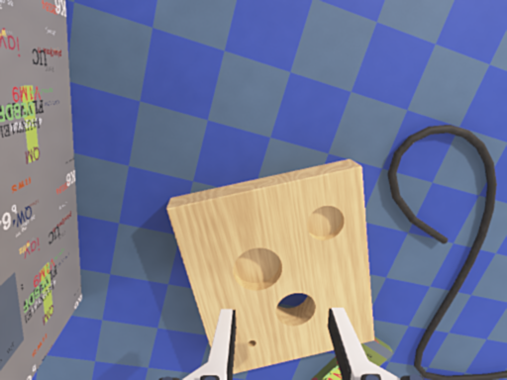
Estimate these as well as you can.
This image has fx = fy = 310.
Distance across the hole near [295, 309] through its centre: 23mm
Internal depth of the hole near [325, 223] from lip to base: 4mm
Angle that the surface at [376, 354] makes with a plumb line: 90 degrees
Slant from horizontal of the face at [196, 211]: 0 degrees
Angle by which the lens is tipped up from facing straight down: 20 degrees
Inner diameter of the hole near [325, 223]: 20mm
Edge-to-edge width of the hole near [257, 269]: 27mm
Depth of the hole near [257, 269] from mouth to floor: 7mm
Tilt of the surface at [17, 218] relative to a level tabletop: 90 degrees
